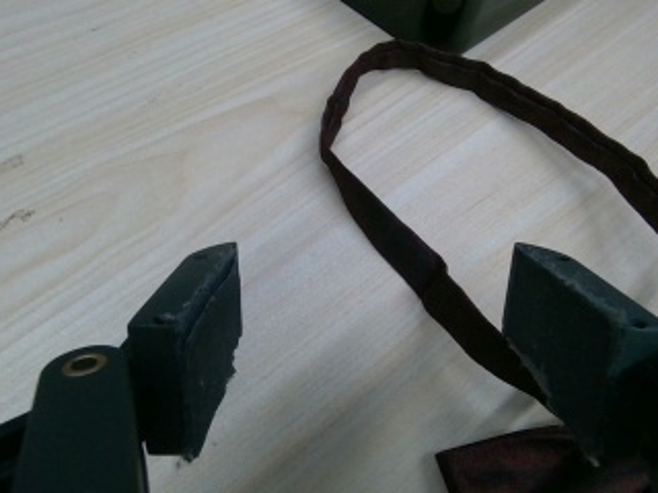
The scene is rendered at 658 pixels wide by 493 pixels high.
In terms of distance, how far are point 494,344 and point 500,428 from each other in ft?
0.080

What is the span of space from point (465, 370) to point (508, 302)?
0.047m

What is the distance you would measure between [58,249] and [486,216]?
5.98 inches

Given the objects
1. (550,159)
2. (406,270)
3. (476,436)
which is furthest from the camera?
(550,159)

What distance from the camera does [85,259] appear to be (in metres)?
0.152

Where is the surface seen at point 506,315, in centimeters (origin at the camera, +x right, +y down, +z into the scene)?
(4.0, 1.6, 10.0)

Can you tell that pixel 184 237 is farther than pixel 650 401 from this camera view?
Yes

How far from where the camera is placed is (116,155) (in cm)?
17.3

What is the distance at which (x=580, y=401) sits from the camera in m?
0.077

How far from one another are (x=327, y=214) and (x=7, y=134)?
131 mm

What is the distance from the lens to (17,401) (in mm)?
130

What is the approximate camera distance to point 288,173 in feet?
0.562

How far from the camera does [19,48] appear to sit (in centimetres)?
20.1

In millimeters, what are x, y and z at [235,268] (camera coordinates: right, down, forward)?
(-19, 4, 93)

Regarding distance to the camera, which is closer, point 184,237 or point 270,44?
point 184,237

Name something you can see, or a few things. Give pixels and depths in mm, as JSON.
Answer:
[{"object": "brown strap", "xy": [434, 278], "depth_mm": 149}]

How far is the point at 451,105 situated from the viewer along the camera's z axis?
7.53 inches

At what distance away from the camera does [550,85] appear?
0.657ft
